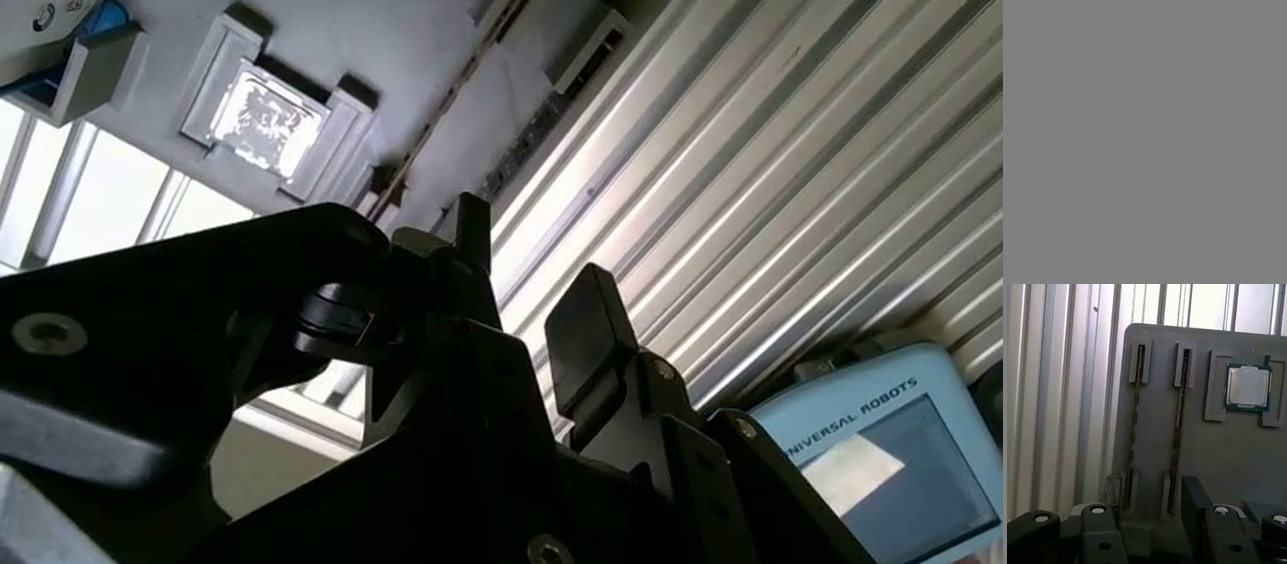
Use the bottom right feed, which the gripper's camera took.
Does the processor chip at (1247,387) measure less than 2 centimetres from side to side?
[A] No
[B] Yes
[A]
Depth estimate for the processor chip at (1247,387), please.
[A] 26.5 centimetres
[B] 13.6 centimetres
[A]
